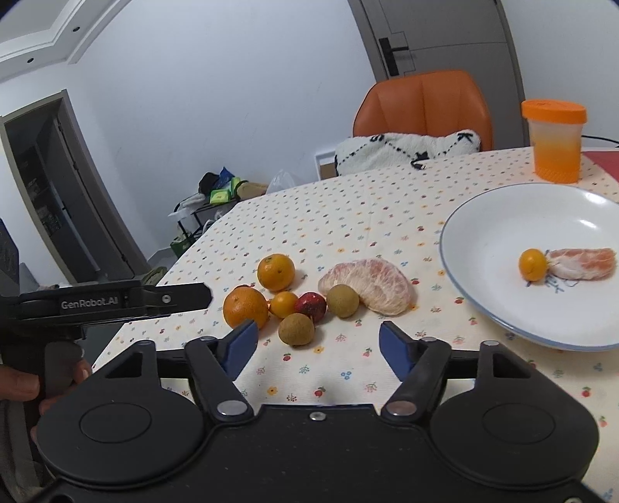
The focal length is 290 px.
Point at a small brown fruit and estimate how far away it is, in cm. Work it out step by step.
Position in the image: (295, 331)
Opposite edges: (278, 329), (314, 329)
Span in pixels = 314 - 278 = 36 px
Real span: about 2.8 cm
Depth = focal length * real span / span in pixels = 290 * 2.8 / 36 = 22.6 cm
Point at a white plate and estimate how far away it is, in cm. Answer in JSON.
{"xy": [484, 236], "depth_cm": 23.1}
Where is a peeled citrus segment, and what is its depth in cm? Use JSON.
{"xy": [561, 260], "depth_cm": 16.3}
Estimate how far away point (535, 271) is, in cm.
17.1
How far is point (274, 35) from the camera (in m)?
1.33
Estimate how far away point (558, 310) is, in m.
0.15
